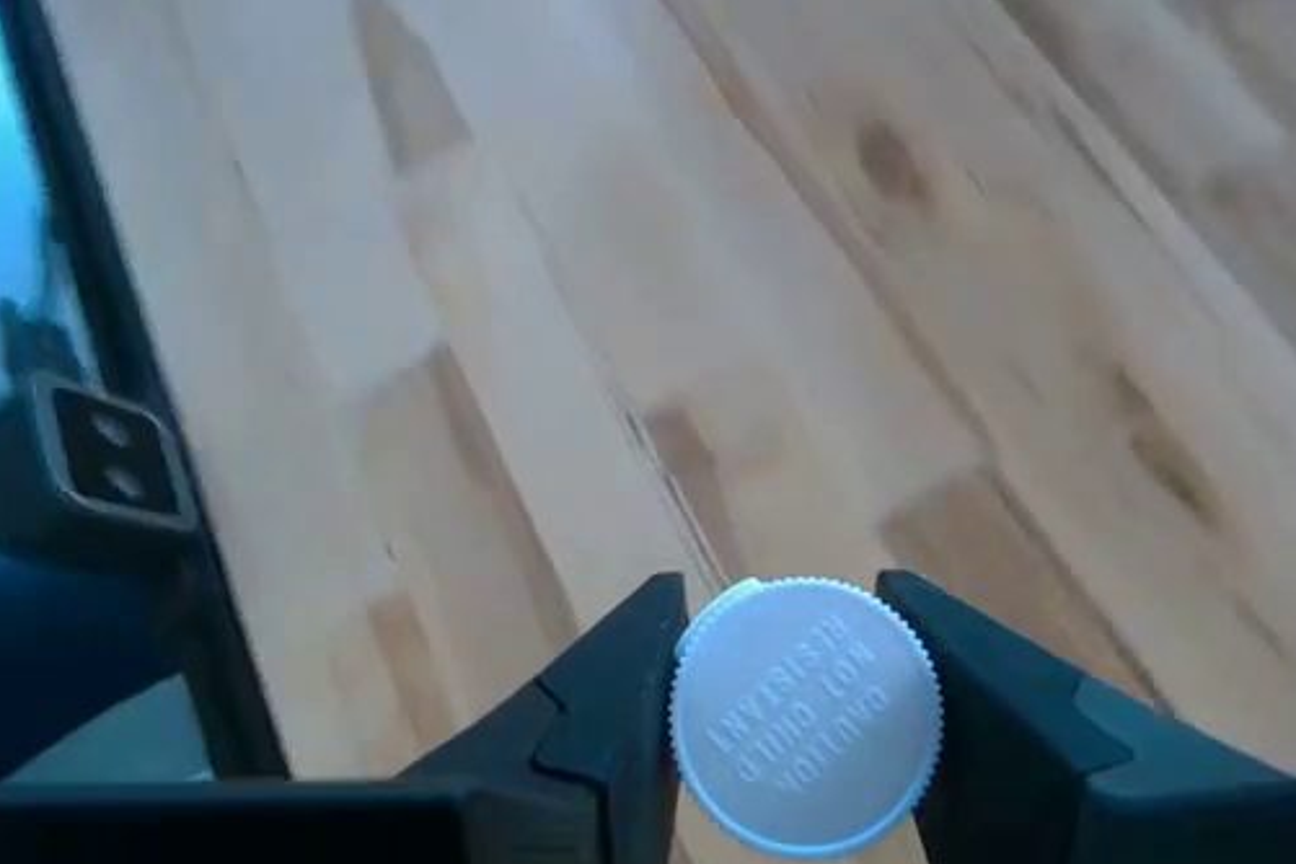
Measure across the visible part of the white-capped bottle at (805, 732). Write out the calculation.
Actual span ≈ 2.7 cm
Edges: (805, 578), (805, 857)
Span in the image = 857 - 578 = 279 px
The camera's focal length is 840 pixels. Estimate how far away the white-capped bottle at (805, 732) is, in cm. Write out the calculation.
Distance from the camera = focal length * actual span / span in the image = 840 * 2.7 / 279 = 8.1 cm
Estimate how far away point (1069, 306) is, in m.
0.255
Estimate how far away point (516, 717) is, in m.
0.068
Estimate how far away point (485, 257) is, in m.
0.285
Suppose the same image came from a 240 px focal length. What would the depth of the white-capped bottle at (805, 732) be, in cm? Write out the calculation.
Distance from the camera = focal length * actual span / span in the image = 240 * 2.7 / 279 = 2.3 cm
